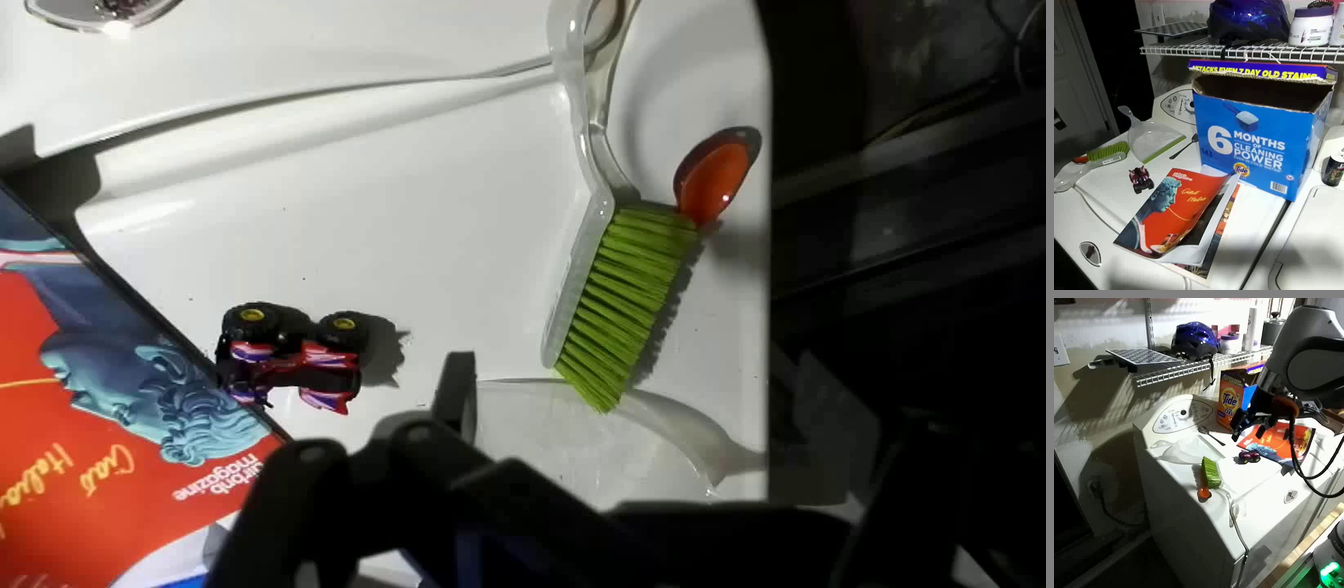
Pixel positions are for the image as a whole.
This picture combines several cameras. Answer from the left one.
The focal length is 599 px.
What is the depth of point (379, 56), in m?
0.32
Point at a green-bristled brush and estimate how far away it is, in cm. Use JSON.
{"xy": [625, 302], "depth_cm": 36.0}
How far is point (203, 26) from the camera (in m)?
0.31
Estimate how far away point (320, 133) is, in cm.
32.2
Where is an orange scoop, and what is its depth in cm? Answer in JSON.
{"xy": [716, 180], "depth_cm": 37.0}
